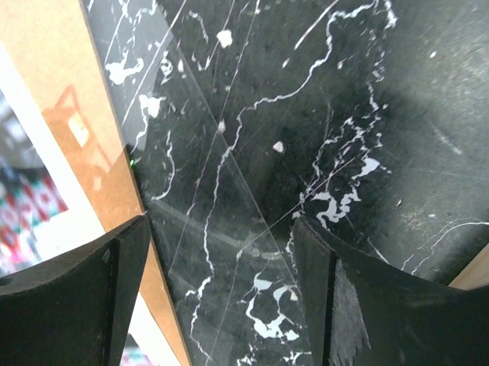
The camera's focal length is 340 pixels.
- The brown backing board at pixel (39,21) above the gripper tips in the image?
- Yes.
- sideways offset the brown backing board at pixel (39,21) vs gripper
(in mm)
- From here, 84 mm left.
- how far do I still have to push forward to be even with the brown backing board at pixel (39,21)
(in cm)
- I'd say 8 cm.
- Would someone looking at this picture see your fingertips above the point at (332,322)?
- Yes.
